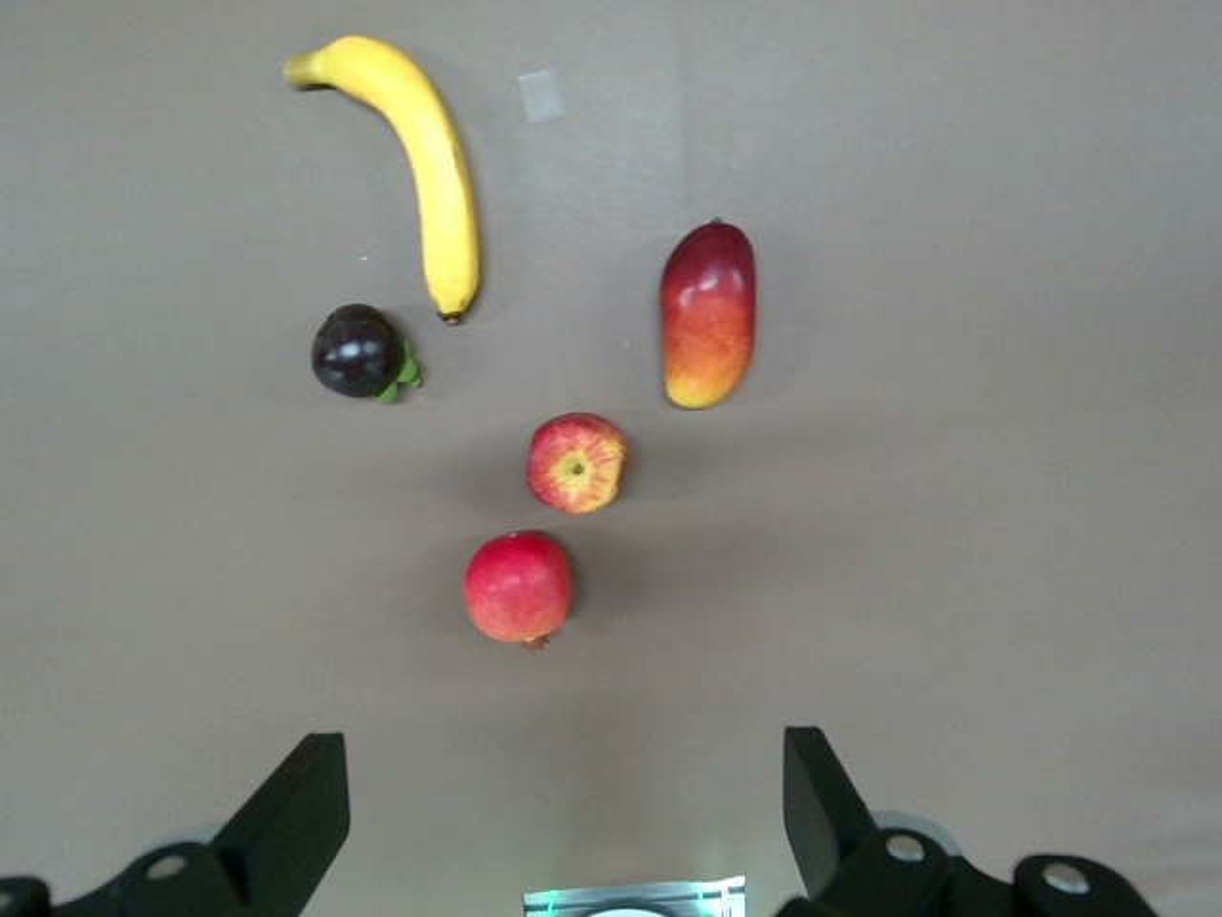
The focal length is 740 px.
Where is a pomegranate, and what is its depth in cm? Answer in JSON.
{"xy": [520, 589], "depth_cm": 51.3}
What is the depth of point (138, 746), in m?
0.616
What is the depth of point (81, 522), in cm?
56.4
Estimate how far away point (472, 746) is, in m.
0.617
